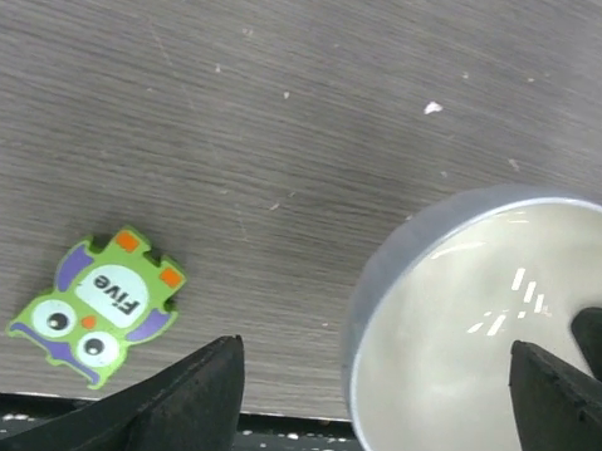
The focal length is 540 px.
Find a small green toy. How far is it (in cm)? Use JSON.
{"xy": [103, 310], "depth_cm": 24.8}
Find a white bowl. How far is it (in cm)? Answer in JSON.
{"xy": [514, 256], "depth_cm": 21.3}
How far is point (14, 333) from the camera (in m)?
0.237
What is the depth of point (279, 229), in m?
0.289
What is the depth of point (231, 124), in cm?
26.8
